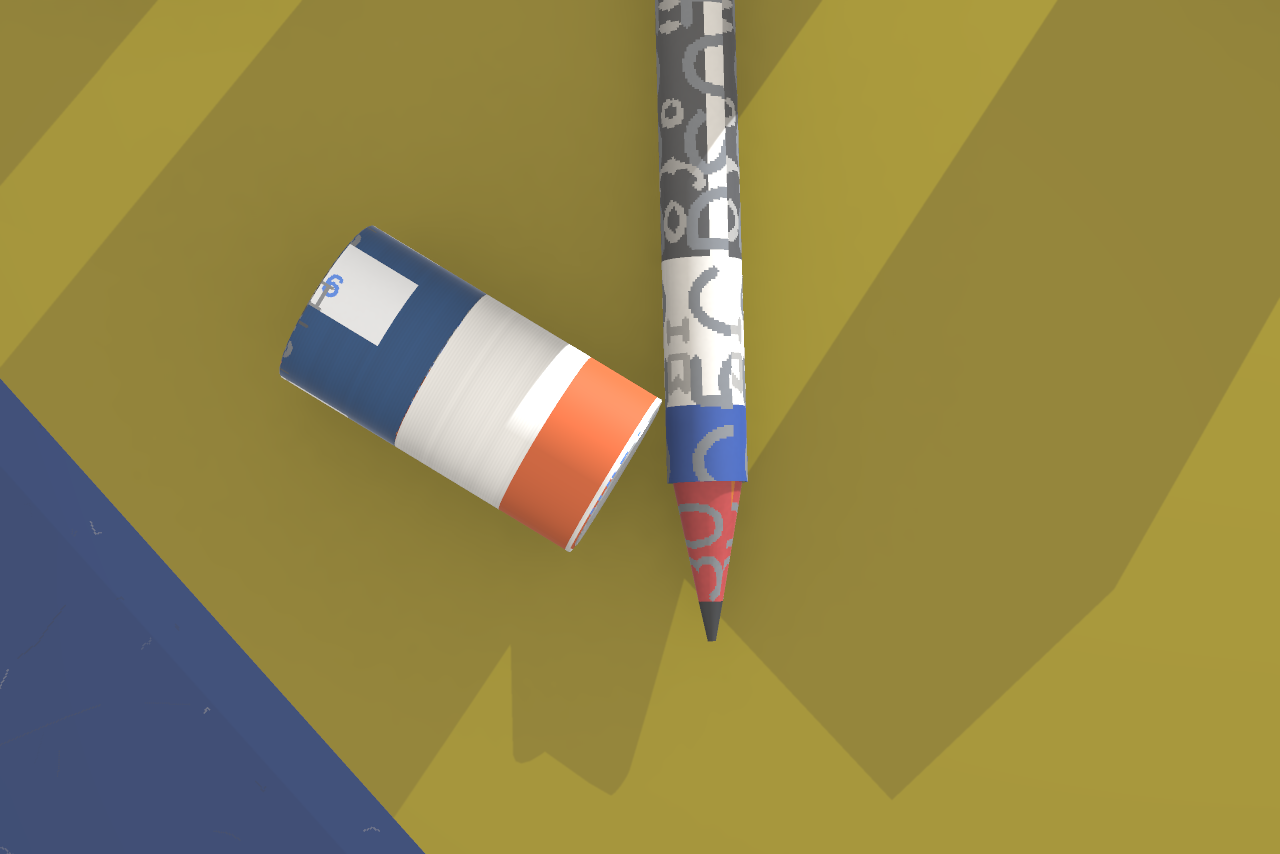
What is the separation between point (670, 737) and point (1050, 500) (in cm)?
6.8

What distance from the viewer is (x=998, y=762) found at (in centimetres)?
35.1

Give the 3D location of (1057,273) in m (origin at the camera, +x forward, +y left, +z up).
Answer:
(0.355, -0.064, 0.023)

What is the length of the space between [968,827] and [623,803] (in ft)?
0.17

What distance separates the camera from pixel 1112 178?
14.02 inches

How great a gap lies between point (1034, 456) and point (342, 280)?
0.11 metres

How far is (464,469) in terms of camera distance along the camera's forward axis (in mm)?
333

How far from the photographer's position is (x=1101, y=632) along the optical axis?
352 mm

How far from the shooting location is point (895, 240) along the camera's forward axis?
13.99 inches

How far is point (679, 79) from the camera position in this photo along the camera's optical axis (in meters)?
0.34

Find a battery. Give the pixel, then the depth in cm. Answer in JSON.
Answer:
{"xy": [467, 386], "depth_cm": 32.8}

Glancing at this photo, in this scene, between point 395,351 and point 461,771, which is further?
point 461,771

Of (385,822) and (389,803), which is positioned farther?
(385,822)

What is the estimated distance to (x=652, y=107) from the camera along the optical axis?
357 mm

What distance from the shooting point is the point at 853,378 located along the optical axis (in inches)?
13.94

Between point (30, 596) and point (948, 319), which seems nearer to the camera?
point (948, 319)

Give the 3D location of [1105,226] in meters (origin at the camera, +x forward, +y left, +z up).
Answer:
(0.356, -0.071, 0.031)

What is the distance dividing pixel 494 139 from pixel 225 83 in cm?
4.2
